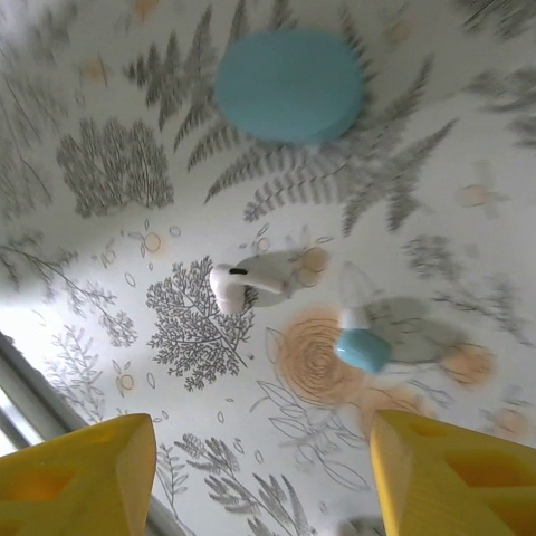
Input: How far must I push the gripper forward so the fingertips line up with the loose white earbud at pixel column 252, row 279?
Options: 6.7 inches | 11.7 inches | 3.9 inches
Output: 3.9 inches
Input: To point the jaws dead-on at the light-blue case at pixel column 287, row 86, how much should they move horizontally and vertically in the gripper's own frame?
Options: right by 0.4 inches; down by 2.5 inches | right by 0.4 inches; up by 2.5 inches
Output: right by 0.4 inches; up by 2.5 inches
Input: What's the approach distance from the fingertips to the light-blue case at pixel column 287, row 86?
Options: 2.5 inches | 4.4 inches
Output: 4.4 inches
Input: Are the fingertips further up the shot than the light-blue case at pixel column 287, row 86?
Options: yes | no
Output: no
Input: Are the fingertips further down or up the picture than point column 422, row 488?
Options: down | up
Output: up
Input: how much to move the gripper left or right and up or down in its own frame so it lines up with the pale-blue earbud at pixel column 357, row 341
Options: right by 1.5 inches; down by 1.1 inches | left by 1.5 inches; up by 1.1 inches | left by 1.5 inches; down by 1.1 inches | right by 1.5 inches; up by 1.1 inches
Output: right by 1.5 inches; down by 1.1 inches
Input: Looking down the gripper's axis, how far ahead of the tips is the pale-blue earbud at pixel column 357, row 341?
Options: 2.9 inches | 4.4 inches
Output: 2.9 inches
